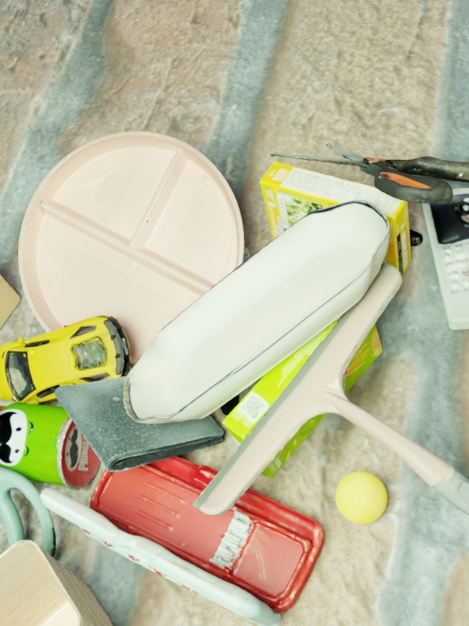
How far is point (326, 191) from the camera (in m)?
0.73
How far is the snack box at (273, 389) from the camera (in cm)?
66.5
